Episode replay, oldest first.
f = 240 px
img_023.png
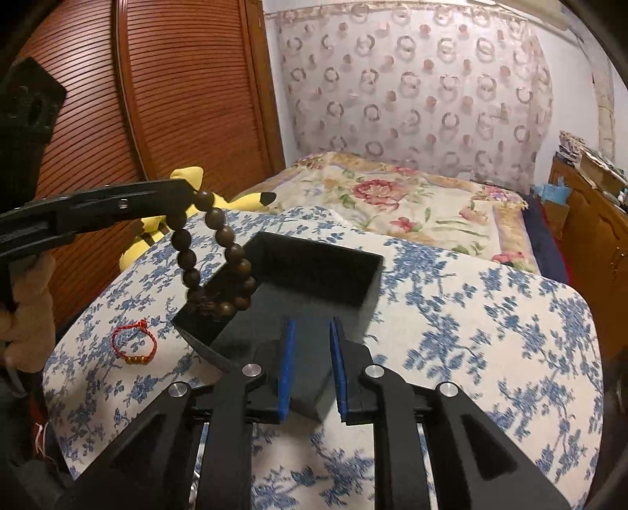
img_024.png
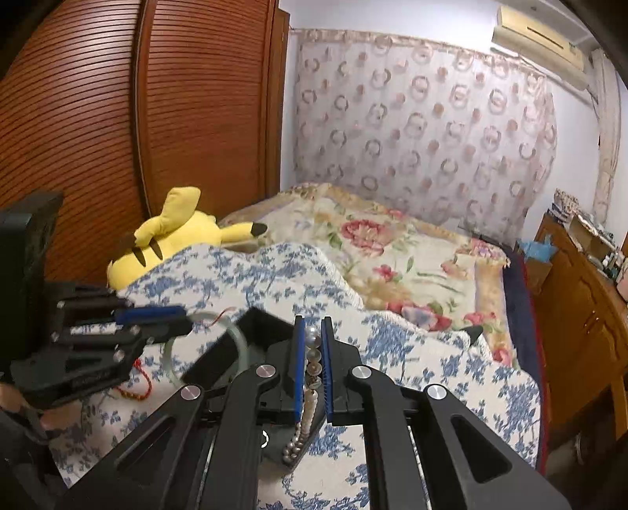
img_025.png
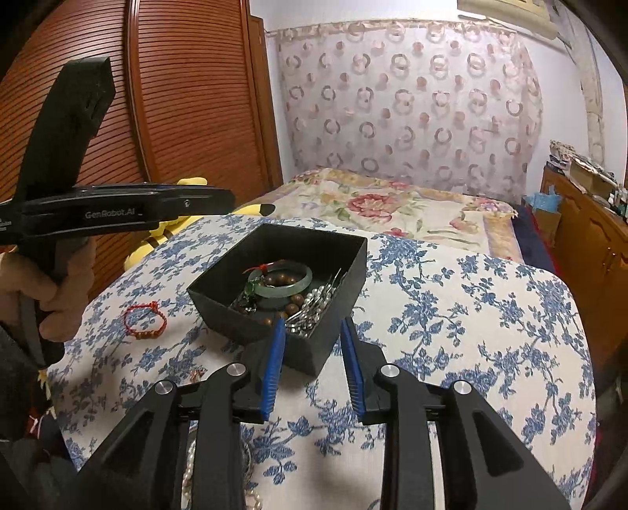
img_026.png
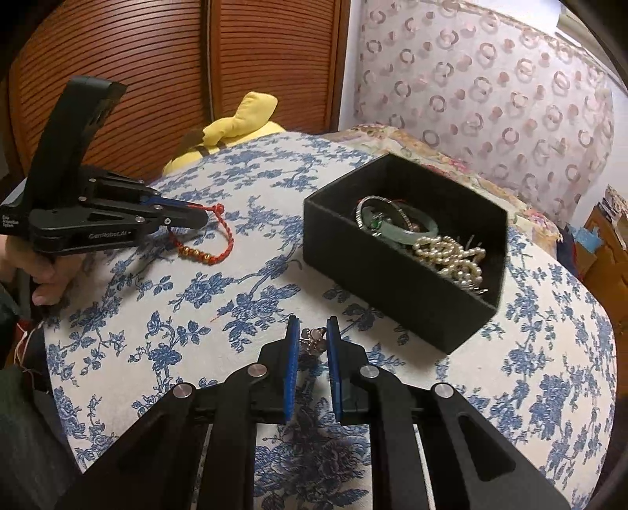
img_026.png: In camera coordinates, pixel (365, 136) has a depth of 112 cm.
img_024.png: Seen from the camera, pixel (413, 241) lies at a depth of 109 cm.
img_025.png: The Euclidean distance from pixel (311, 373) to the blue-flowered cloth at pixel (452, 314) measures 15 cm.
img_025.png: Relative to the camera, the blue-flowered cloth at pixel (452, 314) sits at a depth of 21 cm.
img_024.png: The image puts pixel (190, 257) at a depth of 42 cm.
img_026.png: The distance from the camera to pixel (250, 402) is 6 cm.
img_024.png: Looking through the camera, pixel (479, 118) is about 125 cm away.
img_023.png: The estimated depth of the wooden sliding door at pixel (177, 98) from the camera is 68 cm.
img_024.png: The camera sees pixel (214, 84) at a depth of 76 cm.
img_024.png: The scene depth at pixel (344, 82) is 160 cm.
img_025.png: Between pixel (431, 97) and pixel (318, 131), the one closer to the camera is pixel (431, 97).
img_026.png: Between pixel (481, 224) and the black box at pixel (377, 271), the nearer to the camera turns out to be the black box at pixel (377, 271).
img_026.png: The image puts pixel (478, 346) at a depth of 14 cm.
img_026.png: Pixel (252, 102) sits 52 cm from the camera.
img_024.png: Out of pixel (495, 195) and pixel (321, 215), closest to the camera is pixel (321, 215).
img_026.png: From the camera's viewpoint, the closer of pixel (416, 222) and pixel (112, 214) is pixel (112, 214).
